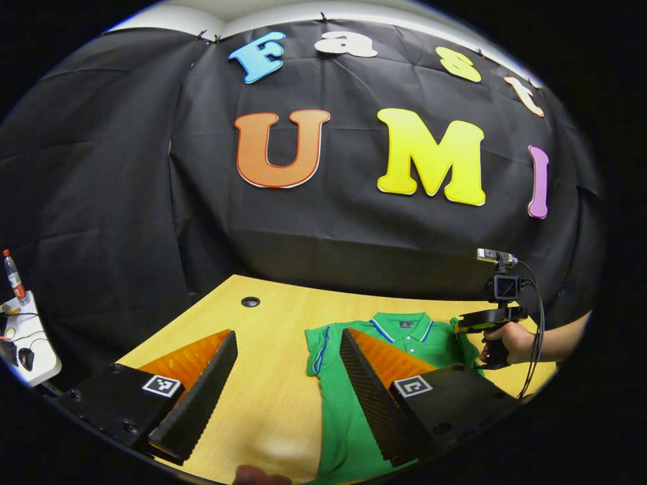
(1) what's the real distance the shirt seen at (345, 403) to the spot at pixel (154, 380)
Report lengths in inches. Use a full sentence.
Solution: The actual distance between the shirt seen at (345, 403) and the spot at pixel (154, 380) is close to 12.4 inches.
(2) what's the real distance the spot at pixel (378, 92) to the spot at pixel (143, 226)
Report lengths in inches. Use a full sentence.
Solution: The actual distance between the spot at pixel (378, 92) and the spot at pixel (143, 226) is close to 34.6 inches.
(3) what's the real distance the spot at pixel (383, 135) to the spot at pixel (385, 191)
Report lengths in inches. Use a full sentence.
Solution: The actual distance between the spot at pixel (383, 135) and the spot at pixel (385, 191) is close to 7.2 inches.
(4) what's the real distance the spot at pixel (124, 255) to the spot at pixel (464, 263)
Report lengths in inches. Use a full sentence.
Solution: The actual distance between the spot at pixel (124, 255) and the spot at pixel (464, 263) is close to 41.4 inches.
(5) What's the depth of the shirt seen at (345, 403) in this frame? Report lengths in inches. Use a full sentence.
Solution: In camera coordinates, the shirt seen at (345, 403) has a depth of 9.7 inches.
(6) Check whether the distance from the camera to the spot at pixel (385, 191) exceeds 9 inches. (yes/no)
Solution: yes
(7) Along the viewing direction, how far away is the spot at pixel (464, 263)? Report lengths in inches. Use a full sentence.
Solution: The distance from the camera to the spot at pixel (464, 263) is 21.6 inches.
